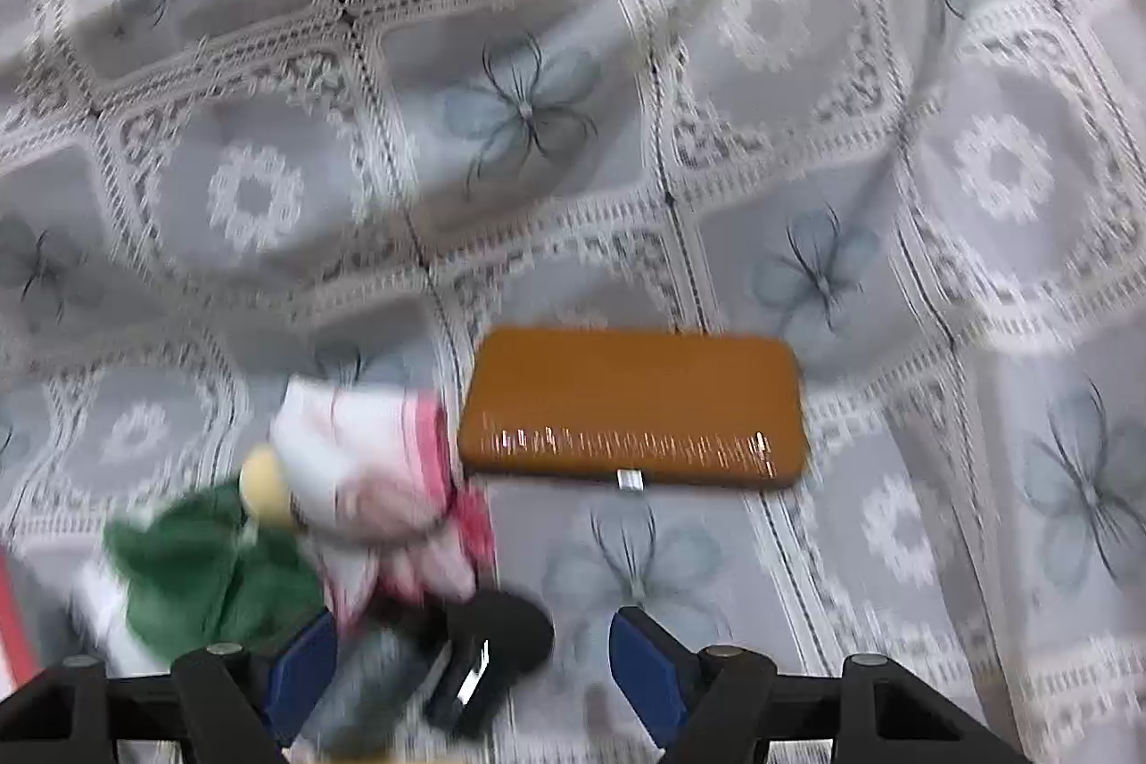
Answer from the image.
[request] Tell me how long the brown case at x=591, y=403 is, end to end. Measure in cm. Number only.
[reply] 13.9
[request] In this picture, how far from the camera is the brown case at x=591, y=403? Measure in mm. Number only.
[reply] 269
